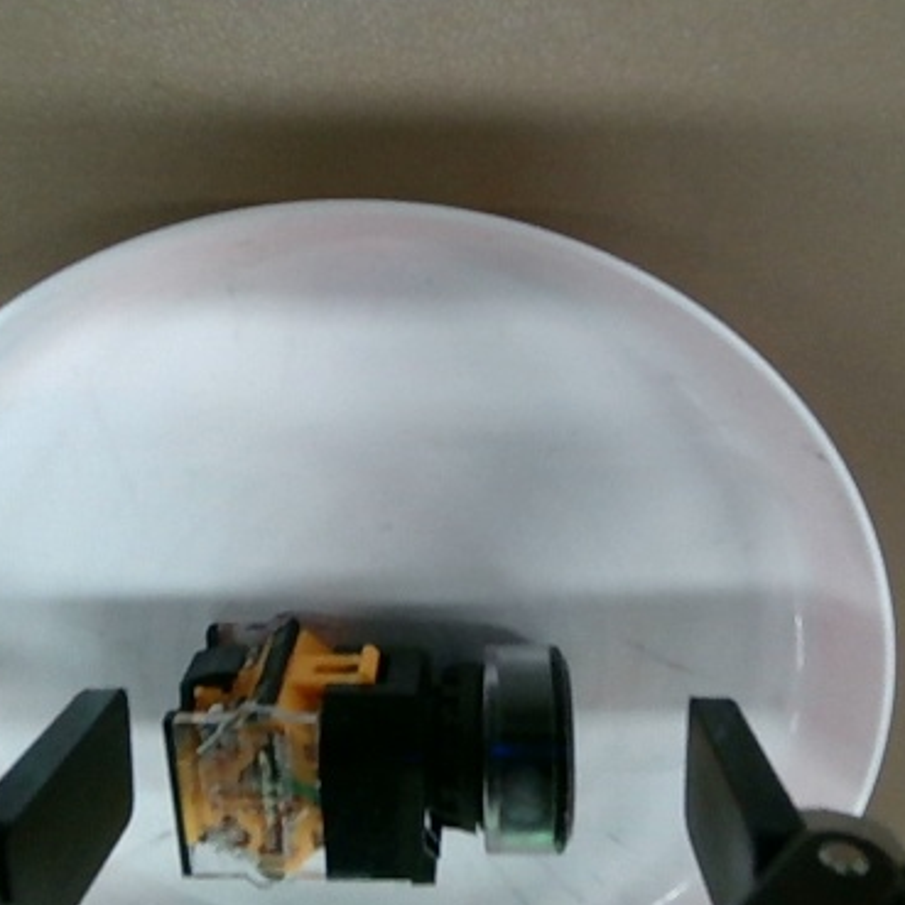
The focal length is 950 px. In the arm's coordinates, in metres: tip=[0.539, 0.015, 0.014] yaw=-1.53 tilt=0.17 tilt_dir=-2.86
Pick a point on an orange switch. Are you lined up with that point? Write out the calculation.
Orange switch: pixel (280, 766)
Spot straight below the gripper: (417, 720)
Gap right in the picture ≈ -0.022 m
Gap up in the picture ≈ -0.001 m
Picture right, in the arm's axes = (cos(yaw), sin(yaw)) = (cos(-1.53), sin(-1.53)) = (0.041, -0.999)
Picture up, in the arm's axes = (-sin(yaw), cos(yaw)) = (0.999, 0.041)
Move = gap right * picture right + gap up * picture up = -0.022 * (0.041, -0.999) + (-0.001) * (0.999, 0.041) = (-0.002, 0.022) m
Target = tip + move = (0.539, 0.015) + (-0.002, 0.022) = (0.537, 0.037) m
Length of the move = sqrt((-0.002)^2 + 0.022^2) = 0.022 m
Lined up (within 0.02 m)? 0.022 >= 0.02, so no
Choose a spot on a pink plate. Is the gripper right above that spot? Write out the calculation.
Pink plate: pixel (354, 398)
Spot straight below the gripper: (417, 720)
Gap right in the picture ≈ -0.009 m
Gap up in the picture ≈ 0.054 m
Picture right, in the arm's axes = (cos(yaw), sin(yaw)) = (cos(-1.53), sin(-1.53)) = (0.041, -0.999)
Picture up, in the arm's axes = (-sin(yaw), cos(yaw)) = (0.999, 0.041)
Move = gap right * picture right + gap up * picture up = -0.009 * (0.041, -0.999) + 0.054 * (0.999, 0.041) = (0.054, 0.011) m
Target = tip + move = (0.539, 0.015) + (0.054, 0.011) = (0.593, 0.026) m
Length of the move = sqrt(0.054^2 + 0.011^2) = 0.055 m
Lined up (within 0.02 m)? 0.055 >= 0.02, so no
